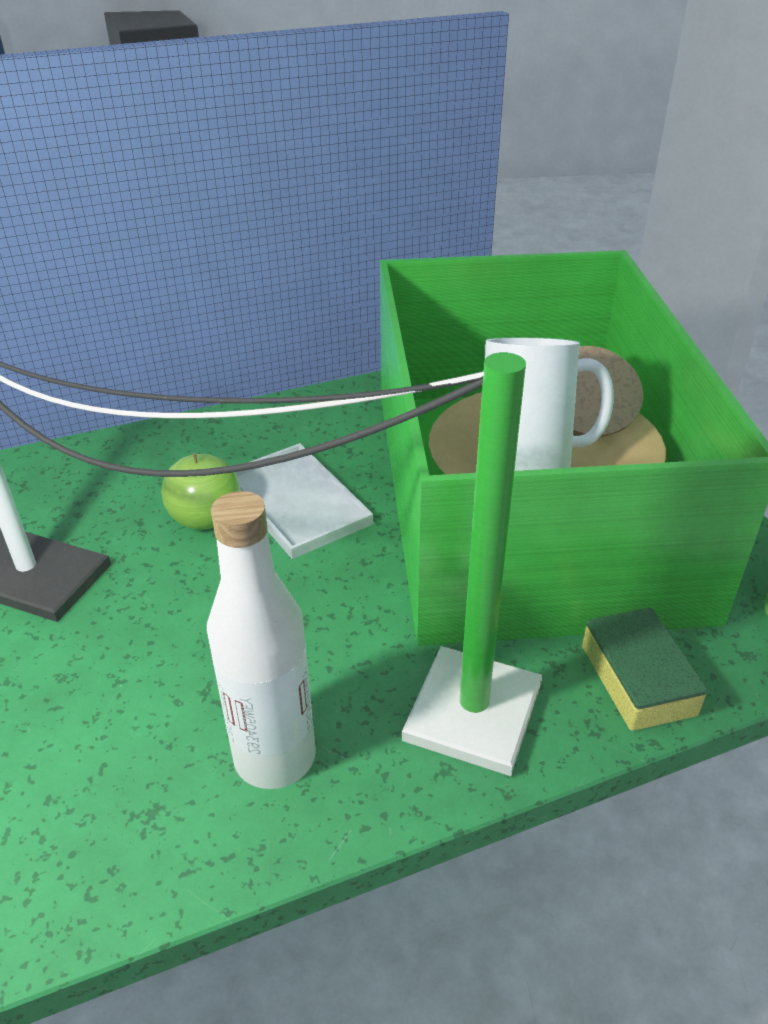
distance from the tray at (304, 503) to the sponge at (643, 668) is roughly 363 millimetres
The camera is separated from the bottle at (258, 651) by 520 millimetres.
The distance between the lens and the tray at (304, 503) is 852 millimetres.
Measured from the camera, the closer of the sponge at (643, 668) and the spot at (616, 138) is the sponge at (643, 668).
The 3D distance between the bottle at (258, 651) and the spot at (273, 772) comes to 123 millimetres.
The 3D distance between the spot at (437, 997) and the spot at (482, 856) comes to 198 millimetres.
